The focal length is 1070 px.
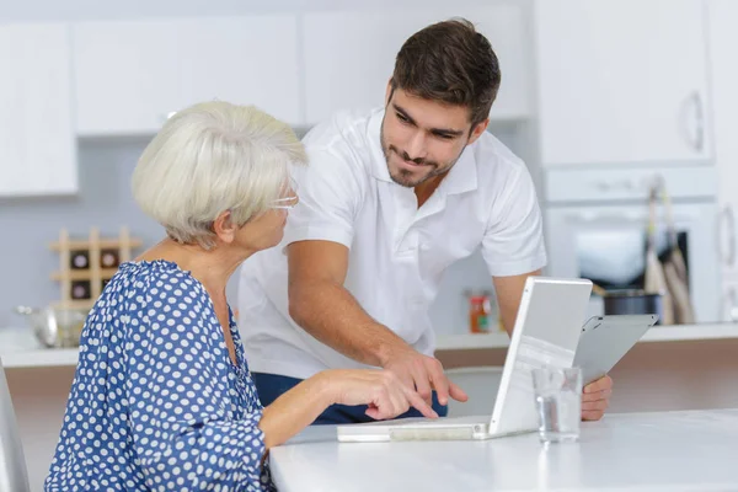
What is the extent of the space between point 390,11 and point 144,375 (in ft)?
8.80

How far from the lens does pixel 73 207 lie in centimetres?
405

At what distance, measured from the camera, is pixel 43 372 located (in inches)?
105

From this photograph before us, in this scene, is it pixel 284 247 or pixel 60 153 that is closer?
pixel 284 247

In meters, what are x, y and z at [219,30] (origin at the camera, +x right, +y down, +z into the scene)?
(-0.52, -0.75, 3.73)

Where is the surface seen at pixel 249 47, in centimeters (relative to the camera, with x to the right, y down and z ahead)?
(-42, -69, 374)

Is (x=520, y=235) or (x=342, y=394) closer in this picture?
(x=342, y=394)

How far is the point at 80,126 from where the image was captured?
371cm

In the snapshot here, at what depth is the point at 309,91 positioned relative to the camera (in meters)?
3.73

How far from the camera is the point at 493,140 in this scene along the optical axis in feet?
7.08

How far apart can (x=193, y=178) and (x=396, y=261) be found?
709mm

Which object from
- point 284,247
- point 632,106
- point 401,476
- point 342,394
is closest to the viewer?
point 401,476

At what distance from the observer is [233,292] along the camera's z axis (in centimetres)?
398

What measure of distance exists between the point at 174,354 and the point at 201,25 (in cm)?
264

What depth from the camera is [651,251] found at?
3537 mm

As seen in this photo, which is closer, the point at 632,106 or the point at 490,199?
the point at 490,199

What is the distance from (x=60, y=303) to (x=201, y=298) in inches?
110

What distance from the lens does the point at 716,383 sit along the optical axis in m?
2.82

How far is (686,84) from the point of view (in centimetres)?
365

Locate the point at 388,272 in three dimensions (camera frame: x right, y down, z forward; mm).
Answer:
(37, 51, 2053)

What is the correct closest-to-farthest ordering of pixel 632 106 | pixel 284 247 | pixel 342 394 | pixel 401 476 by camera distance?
pixel 401 476 < pixel 342 394 < pixel 284 247 < pixel 632 106

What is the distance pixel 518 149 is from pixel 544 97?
395 mm

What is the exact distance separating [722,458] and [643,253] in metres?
2.57
